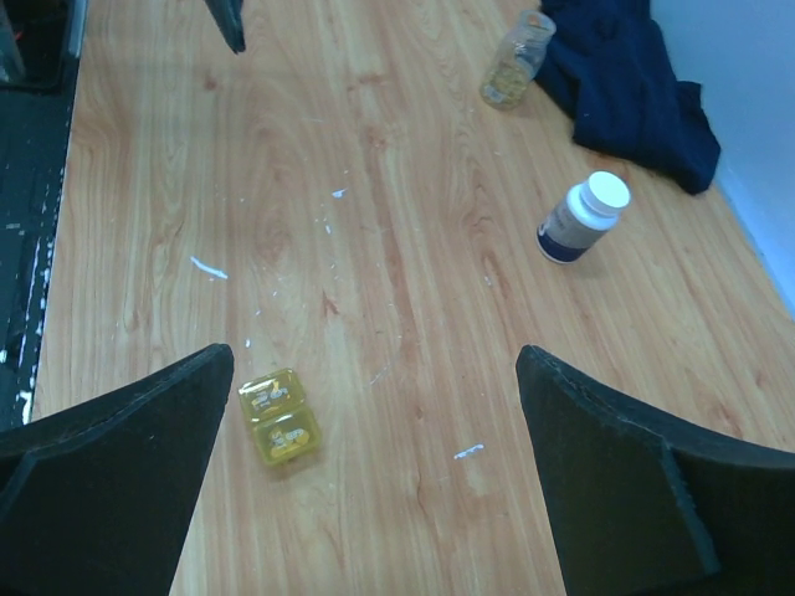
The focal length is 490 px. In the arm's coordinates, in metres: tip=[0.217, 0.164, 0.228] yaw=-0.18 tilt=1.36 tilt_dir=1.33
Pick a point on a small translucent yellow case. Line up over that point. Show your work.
Small translucent yellow case: pixel (282, 422)
Where the gripper would land: (300, 465)
Offset right in the picture ~ -0.016 m
Offset up in the picture ~ 0.023 m
Picture right, in the arm's axes = (cos(yaw), sin(yaw)) = (cos(-0.18), sin(-0.18)) = (0.984, -0.179)
Picture up, in the arm's axes = (-sin(yaw), cos(yaw)) = (0.179, 0.984)
Move = offset right * picture right + offset up * picture up = -0.016 * (0.984, -0.179) + 0.023 * (0.179, 0.984) = (-0.012, 0.025) m
Goal = tip + move = (0.217, 0.164) + (-0.012, 0.025) = (0.205, 0.189) m
Length of the move = sqrt((-0.012)**2 + 0.025**2) = 0.028 m
Already lined up (within 0.02 m)? 0.028 >= 0.02, so no
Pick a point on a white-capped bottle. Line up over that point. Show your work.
White-capped bottle: pixel (589, 211)
Where the gripper would land: (300, 465)
Offset right in the picture ~ 0.221 m
Offset up in the picture ~ 0.208 m
Picture right, in the arm's axes = (cos(yaw), sin(yaw)) = (cos(-0.18), sin(-0.18)) = (0.984, -0.179)
Picture up, in the arm's axes = (-sin(yaw), cos(yaw)) = (0.179, 0.984)
Move = offset right * picture right + offset up * picture up = 0.221 * (0.984, -0.179) + 0.208 * (0.179, 0.984) = (0.255, 0.165) m
Goal = tip + move = (0.217, 0.164) + (0.255, 0.165) = (0.472, 0.329) m
Length of the move = sqrt(0.255**2 + 0.165**2) = 0.304 m
Already lined up (within 0.02 m)? 0.304 >= 0.02, so no
